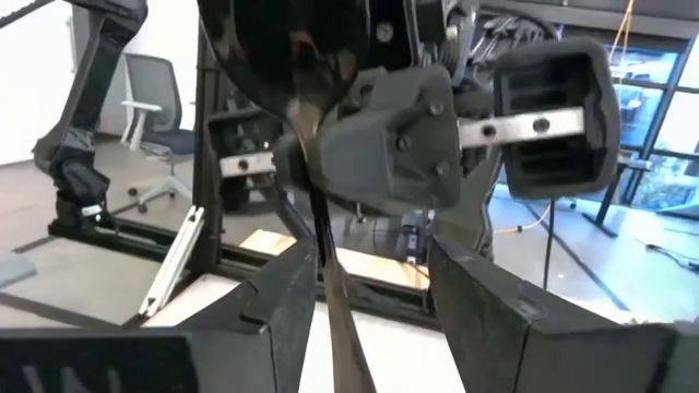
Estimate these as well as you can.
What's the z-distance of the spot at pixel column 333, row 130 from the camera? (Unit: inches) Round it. 5 in
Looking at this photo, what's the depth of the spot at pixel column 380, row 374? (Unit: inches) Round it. 17 in
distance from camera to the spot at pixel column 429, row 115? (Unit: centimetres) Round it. 13 cm
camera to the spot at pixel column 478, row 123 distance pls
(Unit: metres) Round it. 0.14 m
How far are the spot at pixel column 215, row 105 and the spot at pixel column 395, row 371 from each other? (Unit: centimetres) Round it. 42 cm
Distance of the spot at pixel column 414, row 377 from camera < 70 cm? Yes
